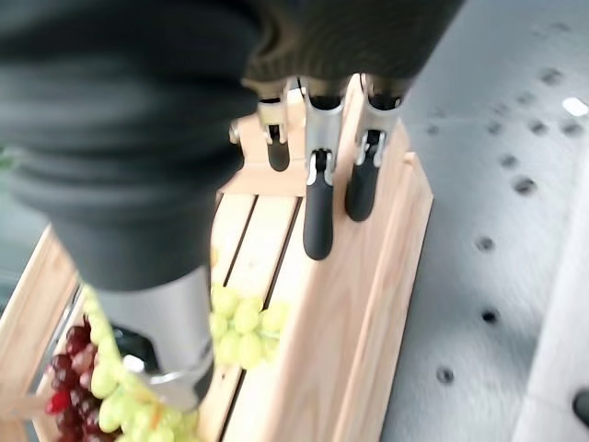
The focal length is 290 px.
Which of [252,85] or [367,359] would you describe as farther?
[367,359]

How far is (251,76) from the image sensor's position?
0.077m

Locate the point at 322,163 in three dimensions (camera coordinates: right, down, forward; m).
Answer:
(0.018, -0.031, 0.124)

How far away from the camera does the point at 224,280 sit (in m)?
0.334

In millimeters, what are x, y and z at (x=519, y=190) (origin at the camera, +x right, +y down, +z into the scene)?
(213, -40, 259)

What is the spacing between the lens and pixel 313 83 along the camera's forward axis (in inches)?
3.94

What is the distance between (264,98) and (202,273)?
9.4 cm

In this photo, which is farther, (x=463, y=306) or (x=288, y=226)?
(x=288, y=226)

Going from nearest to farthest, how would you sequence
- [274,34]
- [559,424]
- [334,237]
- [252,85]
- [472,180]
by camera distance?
[274,34]
[252,85]
[334,237]
[559,424]
[472,180]

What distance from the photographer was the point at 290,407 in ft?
0.467

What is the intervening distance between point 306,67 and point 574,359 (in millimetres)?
274

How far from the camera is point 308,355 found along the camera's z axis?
6.00 inches

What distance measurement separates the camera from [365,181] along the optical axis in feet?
0.460

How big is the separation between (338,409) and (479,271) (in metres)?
0.171

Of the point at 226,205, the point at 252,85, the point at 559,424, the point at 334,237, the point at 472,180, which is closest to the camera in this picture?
the point at 252,85

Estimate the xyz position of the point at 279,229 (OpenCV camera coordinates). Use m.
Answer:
(-0.001, -0.006, 0.321)

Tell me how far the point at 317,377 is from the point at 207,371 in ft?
0.302

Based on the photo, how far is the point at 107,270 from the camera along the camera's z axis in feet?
0.201

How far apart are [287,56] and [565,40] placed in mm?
391

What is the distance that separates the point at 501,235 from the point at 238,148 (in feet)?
0.905

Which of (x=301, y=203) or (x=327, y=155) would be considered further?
(x=301, y=203)

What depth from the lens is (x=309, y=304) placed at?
0.483ft

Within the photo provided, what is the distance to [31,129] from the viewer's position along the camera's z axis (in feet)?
0.146
